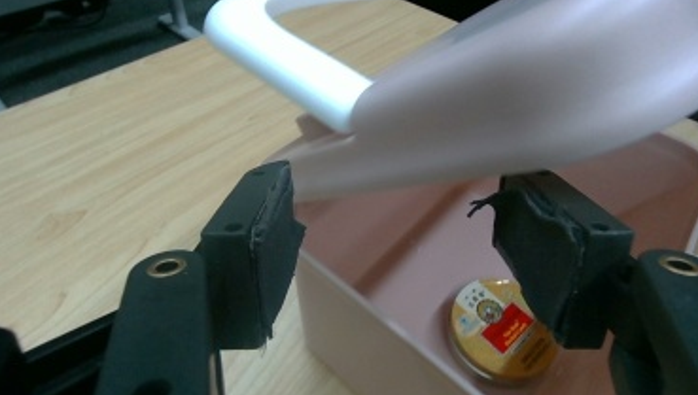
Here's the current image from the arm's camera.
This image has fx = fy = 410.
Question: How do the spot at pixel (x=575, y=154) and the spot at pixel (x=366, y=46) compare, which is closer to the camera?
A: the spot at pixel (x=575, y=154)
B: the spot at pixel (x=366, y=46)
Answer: A: the spot at pixel (x=575, y=154)

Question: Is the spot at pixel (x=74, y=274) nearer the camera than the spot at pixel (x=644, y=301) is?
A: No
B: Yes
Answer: A: No

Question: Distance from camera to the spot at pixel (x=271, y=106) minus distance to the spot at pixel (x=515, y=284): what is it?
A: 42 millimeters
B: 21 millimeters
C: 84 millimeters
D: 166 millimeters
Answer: D: 166 millimeters

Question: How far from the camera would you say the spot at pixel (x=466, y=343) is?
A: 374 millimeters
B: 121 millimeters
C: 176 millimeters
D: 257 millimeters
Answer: D: 257 millimeters

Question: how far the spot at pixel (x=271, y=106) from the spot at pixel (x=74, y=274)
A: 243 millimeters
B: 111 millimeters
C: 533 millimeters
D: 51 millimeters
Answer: A: 243 millimeters

